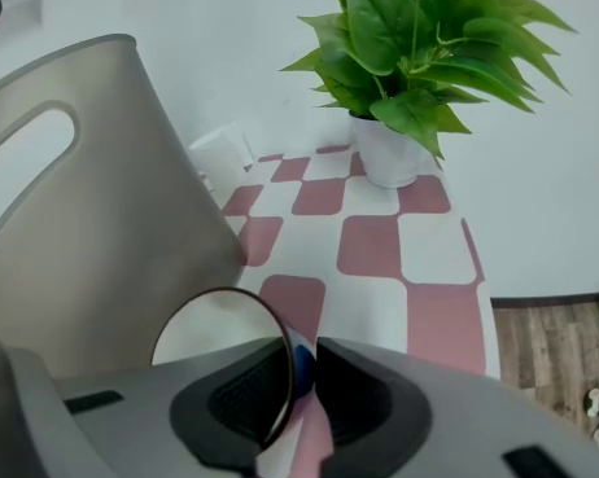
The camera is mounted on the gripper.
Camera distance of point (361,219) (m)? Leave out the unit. 0.226
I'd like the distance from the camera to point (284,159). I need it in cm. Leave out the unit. 38.9
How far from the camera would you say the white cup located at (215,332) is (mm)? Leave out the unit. 126
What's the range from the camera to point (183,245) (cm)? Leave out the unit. 15.4
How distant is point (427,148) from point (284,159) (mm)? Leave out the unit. 312
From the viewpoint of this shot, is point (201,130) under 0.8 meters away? yes
